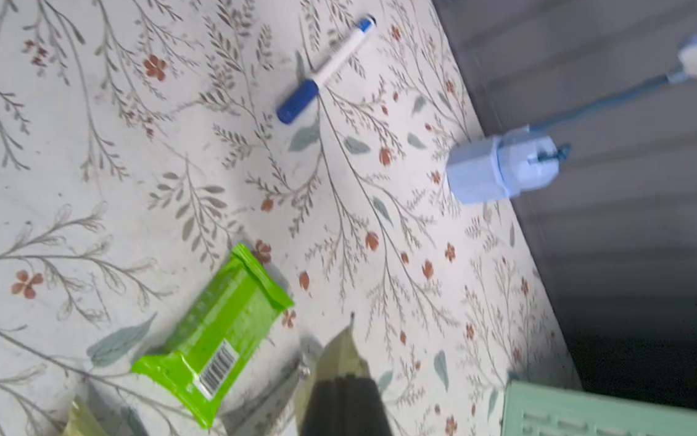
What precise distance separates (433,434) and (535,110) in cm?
34.6

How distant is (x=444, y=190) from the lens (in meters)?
0.432

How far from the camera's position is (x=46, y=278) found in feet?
0.659

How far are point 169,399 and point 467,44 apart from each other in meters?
0.466

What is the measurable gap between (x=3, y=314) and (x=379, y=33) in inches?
13.65

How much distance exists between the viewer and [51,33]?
0.208 m

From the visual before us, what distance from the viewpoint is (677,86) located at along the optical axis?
39.8 cm

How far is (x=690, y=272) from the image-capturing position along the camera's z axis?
467 mm

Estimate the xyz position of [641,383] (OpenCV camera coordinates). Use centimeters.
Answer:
(36.6, 19.0, 55.7)

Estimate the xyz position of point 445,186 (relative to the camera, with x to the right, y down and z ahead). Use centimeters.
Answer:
(9.9, -3.3, 43.3)

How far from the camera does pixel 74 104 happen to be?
213 millimetres

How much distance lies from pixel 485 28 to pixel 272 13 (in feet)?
0.953

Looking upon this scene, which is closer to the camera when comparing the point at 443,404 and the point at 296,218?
the point at 296,218

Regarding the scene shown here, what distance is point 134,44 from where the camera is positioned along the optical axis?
0.236 meters

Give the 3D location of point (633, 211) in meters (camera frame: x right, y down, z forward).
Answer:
(0.317, -0.009, 0.474)

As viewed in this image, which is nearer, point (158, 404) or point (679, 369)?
point (158, 404)

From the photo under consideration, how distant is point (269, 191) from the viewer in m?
0.291

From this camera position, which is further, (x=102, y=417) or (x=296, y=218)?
(x=296, y=218)

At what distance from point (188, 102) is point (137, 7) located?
61mm

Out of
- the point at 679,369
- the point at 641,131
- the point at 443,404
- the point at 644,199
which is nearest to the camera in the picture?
the point at 443,404

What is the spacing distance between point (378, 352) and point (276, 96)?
0.664 feet

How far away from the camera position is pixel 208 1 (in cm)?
27.1

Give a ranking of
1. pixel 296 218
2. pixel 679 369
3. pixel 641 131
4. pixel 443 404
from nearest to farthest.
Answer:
pixel 296 218 → pixel 443 404 → pixel 641 131 → pixel 679 369
